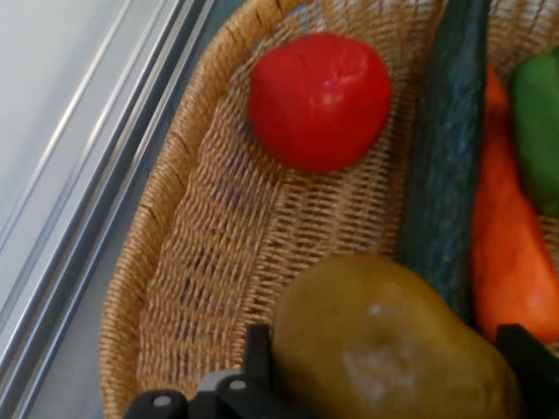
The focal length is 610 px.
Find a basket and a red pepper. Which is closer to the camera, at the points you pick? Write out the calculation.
Basket: pixel (231, 223), depth ~ 35.3 cm
Red pepper: pixel (321, 91), depth ~ 31.6 cm
Comparison: 31.6 < 35.3
Closer: red pepper
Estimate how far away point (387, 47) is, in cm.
37.0
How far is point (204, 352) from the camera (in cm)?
33.2
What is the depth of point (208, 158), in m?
0.349
